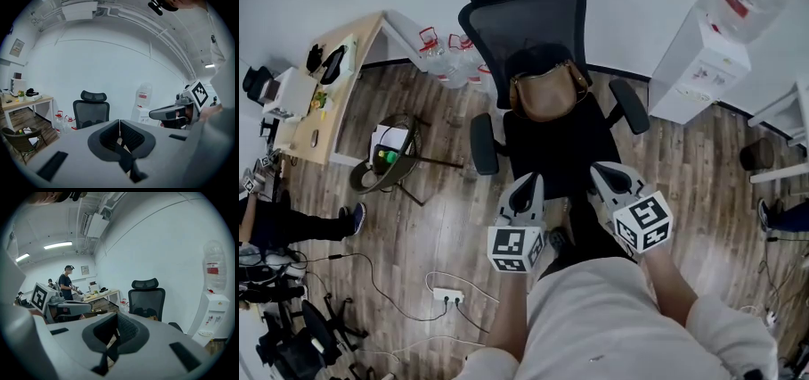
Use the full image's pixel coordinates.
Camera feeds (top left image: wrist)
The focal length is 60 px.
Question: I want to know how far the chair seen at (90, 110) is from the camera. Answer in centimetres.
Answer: Approx. 69.9 cm.

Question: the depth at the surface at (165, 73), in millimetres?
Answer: Approx. 1353 mm.

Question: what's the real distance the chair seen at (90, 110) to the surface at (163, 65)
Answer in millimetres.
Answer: Approx. 2231 mm.

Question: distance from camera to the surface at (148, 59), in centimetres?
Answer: Approx. 119.3 cm.

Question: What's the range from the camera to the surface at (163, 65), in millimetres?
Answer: Approx. 1334 mm.

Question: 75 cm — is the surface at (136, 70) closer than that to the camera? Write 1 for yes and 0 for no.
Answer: 0

